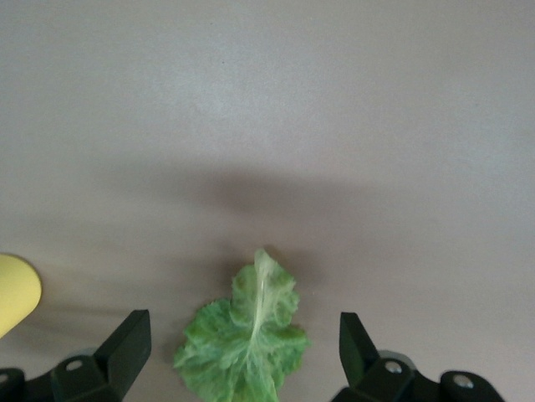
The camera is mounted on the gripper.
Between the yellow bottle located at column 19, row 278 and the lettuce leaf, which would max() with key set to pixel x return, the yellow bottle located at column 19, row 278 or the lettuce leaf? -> The lettuce leaf
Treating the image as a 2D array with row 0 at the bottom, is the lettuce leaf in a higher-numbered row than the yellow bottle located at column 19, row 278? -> No
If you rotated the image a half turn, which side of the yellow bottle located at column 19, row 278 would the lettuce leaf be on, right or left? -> Left
